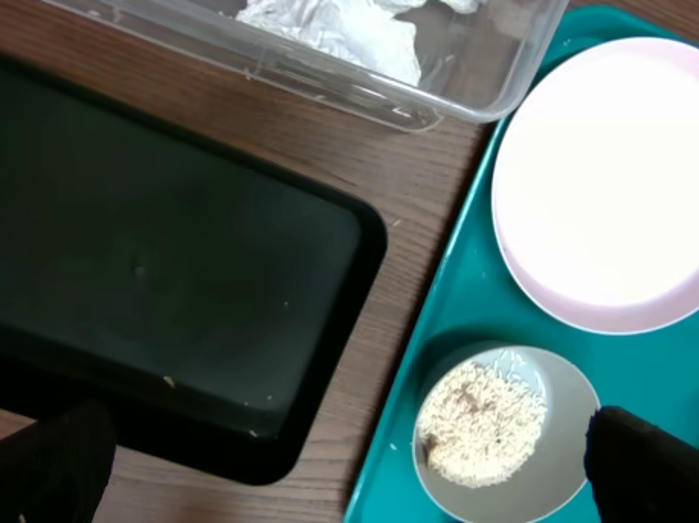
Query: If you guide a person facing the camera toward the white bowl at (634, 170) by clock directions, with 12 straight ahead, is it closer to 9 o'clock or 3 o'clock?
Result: 9 o'clock
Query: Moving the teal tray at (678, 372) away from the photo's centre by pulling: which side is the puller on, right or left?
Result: right
